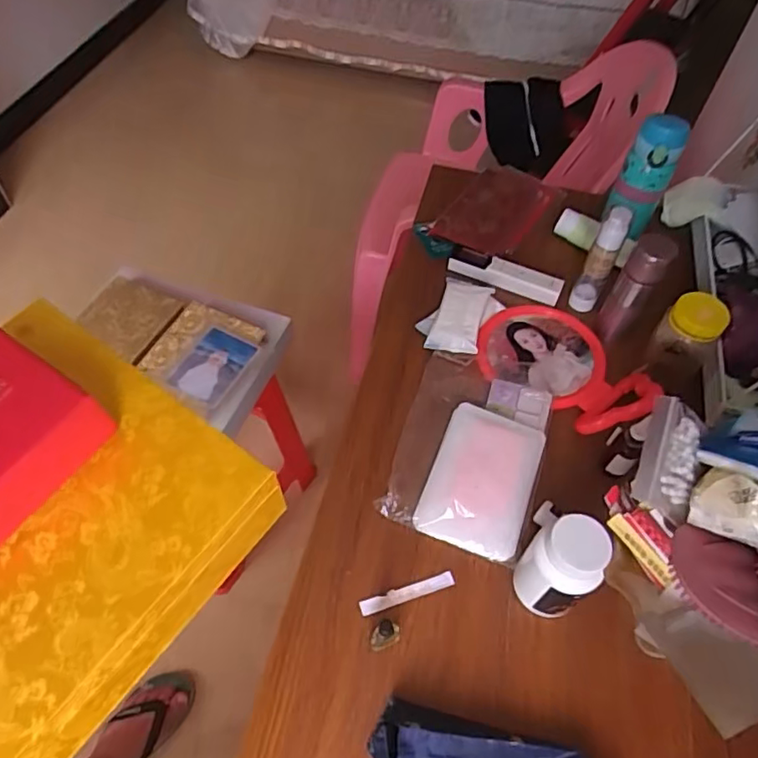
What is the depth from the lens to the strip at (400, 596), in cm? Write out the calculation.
Opposite edges: (360, 610), (453, 576)
Physical size across the view: about 9.1 cm
Apparent size = sqrt((453 - 360)^2 + (610 - 576)^2) = 99 px
Focal length: about 590 px
Depth = focal length * physical size / apparent size = 590 * 9.1 / 99 = 54.2 cm
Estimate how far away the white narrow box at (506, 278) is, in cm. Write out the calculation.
Opposite edges: (451, 257), (560, 294)
Physical size across the view: about 14.9 cm
Apparent size = sqrt((560 - 451)^2 + (294 - 257)^2) = 115 px
Depth = focal length * physical size / apparent size = 590 * 14.9 / 115 = 76.4 cm
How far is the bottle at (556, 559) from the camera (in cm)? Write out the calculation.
Opposite edges: (595, 519), (531, 613)
Physical size across the view: about 9.7 cm
Apparent size = sqrt((595 - 531)^2 + (613 - 519)^2) = 114 px
Depth = focal length * physical size / apparent size = 590 * 9.7 / 114 = 50.2 cm
